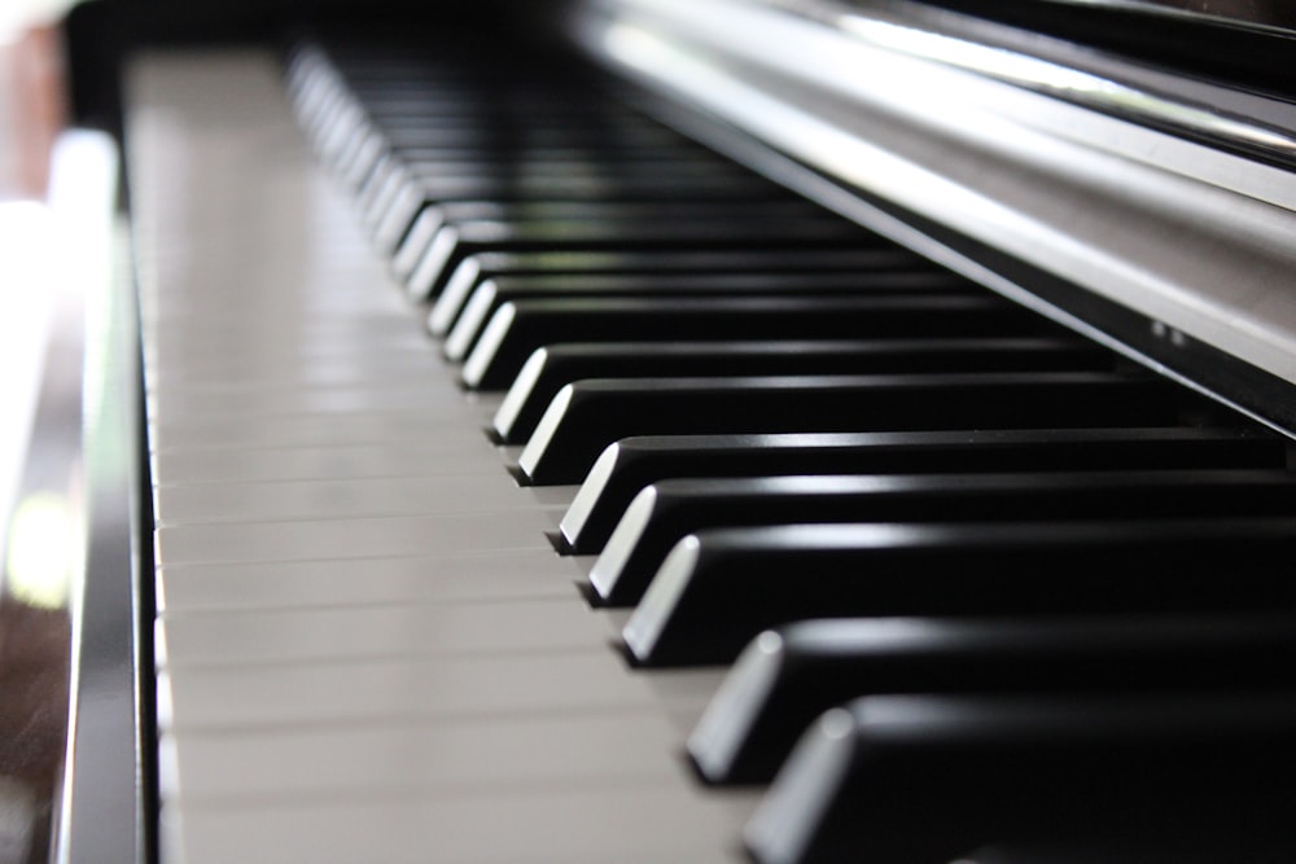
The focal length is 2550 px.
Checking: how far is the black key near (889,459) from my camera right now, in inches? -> 13.0 in.
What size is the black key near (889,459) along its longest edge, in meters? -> 0.090 m.
